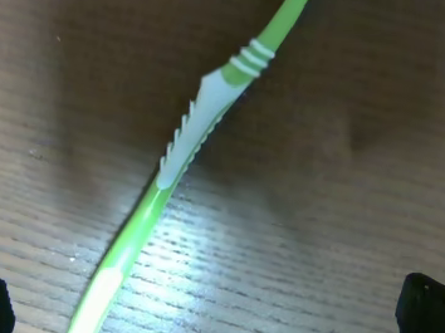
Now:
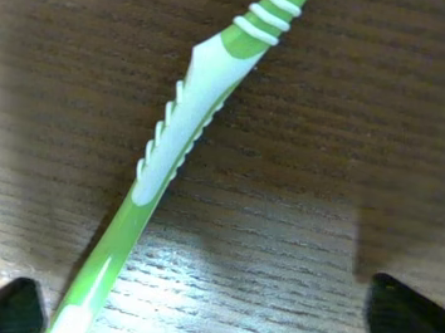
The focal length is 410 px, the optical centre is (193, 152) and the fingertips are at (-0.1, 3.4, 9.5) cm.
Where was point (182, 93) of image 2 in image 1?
[194, 108]
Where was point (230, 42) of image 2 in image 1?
[227, 75]
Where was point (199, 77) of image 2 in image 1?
[205, 98]
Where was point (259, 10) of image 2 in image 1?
[247, 54]
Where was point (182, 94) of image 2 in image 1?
[194, 109]
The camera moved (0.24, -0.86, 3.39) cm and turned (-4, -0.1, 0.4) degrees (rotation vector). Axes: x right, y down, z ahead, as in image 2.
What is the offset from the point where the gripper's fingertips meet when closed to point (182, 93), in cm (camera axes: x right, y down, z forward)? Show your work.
In image 1: (194, 108)
Lens distortion: small
Corrected for the turn = (194, 108) rotated by (4, 0.1, -0.4) degrees = (194, 79)
Parallax in y = 79 − 93 = -14 px
Pixels from centre = 79 − 152 = -73 px
Depth = (focal length × move down − pixels from centre × move ahead) ÷ parallax = (410 × (-0.86) − (-73) × 3.39) ÷ (-14) = (-352.6 − (-247.47)) ÷ (-14) = -105.13 ÷ (-14) = 7.5 cm
Right of the camera = (x − centre x) × depth ÷ focal length = (182 − 193) × 7.5 ÷ 410 = -0.2 cm
Down from the camera = (y − centre y) × depth ÷ focal length = (93 − 152) × 7.5 ÷ 410 = -1.1 cm
From the fingertips = (right, down, depth) − fingertips = (-0.2, -1.1, 7.5) − (-0.1, 3.4, 9.5) = (-0.1, -4.5, -2.0) cm
Would the fingertips close on that exact spot? no
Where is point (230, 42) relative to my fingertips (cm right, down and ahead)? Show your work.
In image 1: (227, 75)
Lens distortion: small
Corrected for the turn = (227, 75) rotated by (4, 0.1, -0.4) degrees = (228, 45)
Parallax in y = 45 − 42 = 3 px, too small to triangulate
Depth by eye ≈ 8.0 cm
Right of the camera = (x − centre x) × depth ÷ focal length = (230 − 193) × 8.0 ÷ 410 = 0.7 cm
Down from the camera = (y − centre y) × depth ÷ focal length = (42 − 152) × 8.0 ÷ 410 = -2.1 cm
From the fingertips = (right, down, depth) − fingertips = (0.7, -2.1, 8.0) − (-0.1, 3.4, 9.5) = (0.8, -5.5, -1.5) cm
Would the fingertips close on that exact spot? no
